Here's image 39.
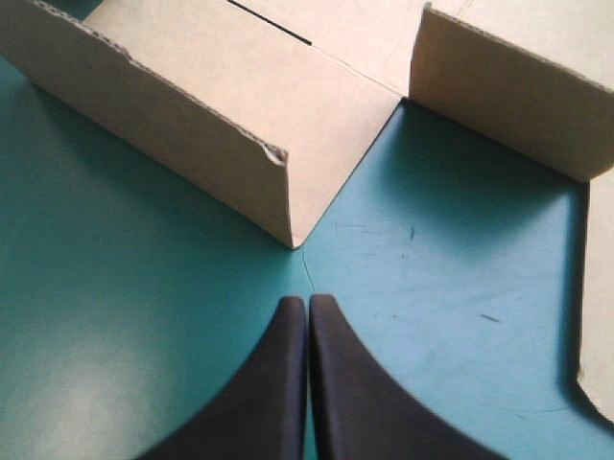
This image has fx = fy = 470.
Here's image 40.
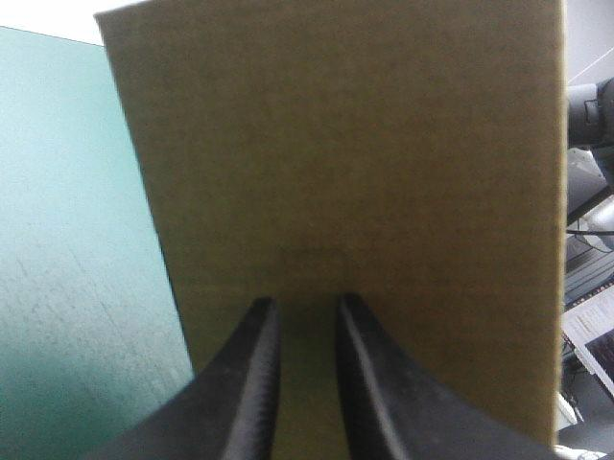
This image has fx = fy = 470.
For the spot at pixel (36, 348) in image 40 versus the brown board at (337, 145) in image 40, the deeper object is the spot at pixel (36, 348) in image 40.
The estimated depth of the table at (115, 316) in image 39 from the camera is 21.7cm.
